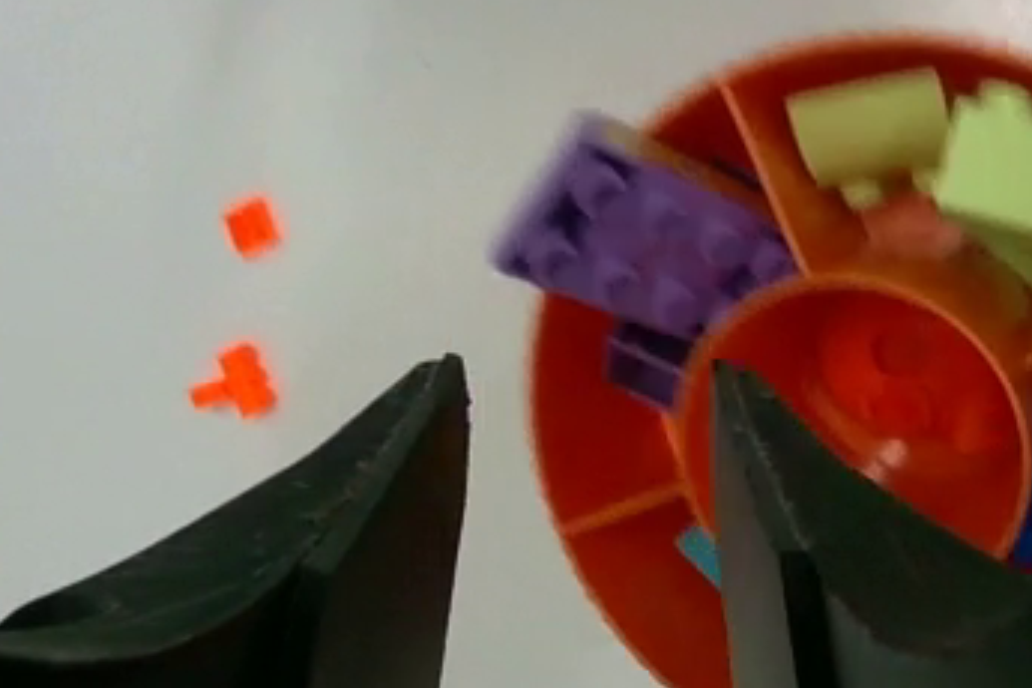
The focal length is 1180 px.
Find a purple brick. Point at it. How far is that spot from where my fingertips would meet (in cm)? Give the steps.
Where the fingertips would meet: pixel (583, 386), depth ≈ 14.9 cm
Purple brick: pixel (614, 231), depth ≈ 22.2 cm
Ahead = object depth - fingertip depth = 22.2 - 14.9 = 7.3 cm
Right of the fingertips ≈ 0.3 cm
Down from the fingertips ≈ -2.0 cm
Straight-line distance = sqrt(ahead^2 + right^2 + down^2) = sqrt(7.3^2 + 0.3^2 + (-2.0)^2) = 7.6 cm
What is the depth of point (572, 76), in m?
0.34
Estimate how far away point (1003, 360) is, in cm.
19.6
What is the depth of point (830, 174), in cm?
24.9
